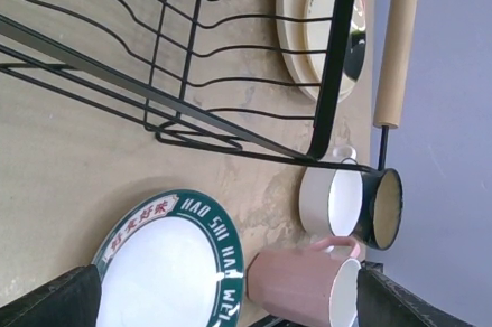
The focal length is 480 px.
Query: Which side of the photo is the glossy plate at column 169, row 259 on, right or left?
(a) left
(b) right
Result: a
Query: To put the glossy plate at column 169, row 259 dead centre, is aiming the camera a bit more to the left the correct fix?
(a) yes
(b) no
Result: a
